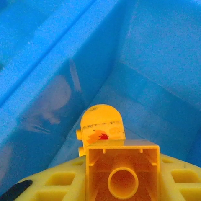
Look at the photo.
How far are the fingers' ends from the bin located at 175,63? Answer in meters. Number only.
0.109
Give the distance from the end effector fingertips to the hollow yellow-orange lego located at 122,182. Answer in meters. Number only.
0.019
